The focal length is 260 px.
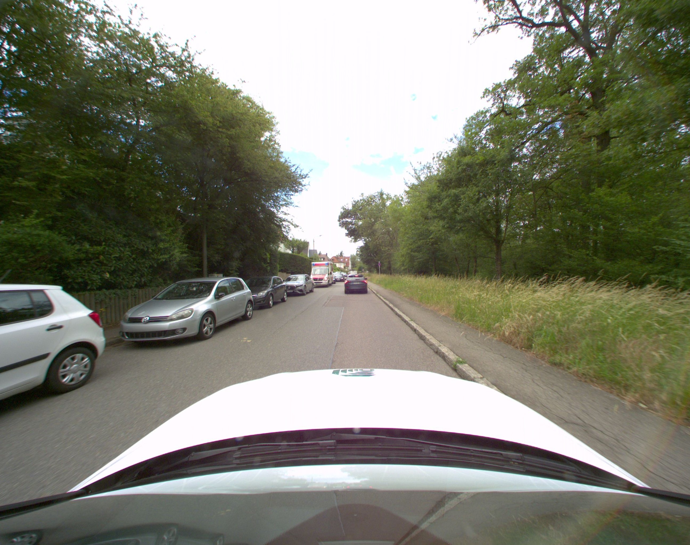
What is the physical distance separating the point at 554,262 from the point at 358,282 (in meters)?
11.0

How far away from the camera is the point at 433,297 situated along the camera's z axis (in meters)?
10.8

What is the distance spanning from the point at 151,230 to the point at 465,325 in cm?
1059

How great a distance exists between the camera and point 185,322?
5584mm

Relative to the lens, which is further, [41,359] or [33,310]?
[33,310]

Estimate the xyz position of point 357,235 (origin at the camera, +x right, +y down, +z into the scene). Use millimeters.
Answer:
(1548, -7619, 55420)

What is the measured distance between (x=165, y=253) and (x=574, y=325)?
37.7 feet

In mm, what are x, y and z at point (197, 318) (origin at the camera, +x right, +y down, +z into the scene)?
(-3461, 1058, 5865)

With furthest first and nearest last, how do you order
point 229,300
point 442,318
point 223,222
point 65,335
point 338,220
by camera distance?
point 338,220 → point 223,222 → point 442,318 → point 229,300 → point 65,335

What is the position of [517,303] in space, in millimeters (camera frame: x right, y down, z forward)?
(3734, 716, 5755)

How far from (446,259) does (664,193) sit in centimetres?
1984

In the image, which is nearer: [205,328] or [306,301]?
[205,328]

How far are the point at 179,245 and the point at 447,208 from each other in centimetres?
1151

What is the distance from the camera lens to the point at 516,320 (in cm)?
515

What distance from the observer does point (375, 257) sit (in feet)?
188

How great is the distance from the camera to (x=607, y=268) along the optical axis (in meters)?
8.44

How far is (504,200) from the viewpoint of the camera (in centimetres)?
1074

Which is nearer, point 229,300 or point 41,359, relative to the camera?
point 41,359

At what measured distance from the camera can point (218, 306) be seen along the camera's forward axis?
22.1 feet

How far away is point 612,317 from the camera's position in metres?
5.19

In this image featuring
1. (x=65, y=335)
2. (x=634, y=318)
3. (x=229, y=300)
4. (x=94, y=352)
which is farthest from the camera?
(x=229, y=300)

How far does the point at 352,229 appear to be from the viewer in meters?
56.0

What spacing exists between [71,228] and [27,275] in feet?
6.03
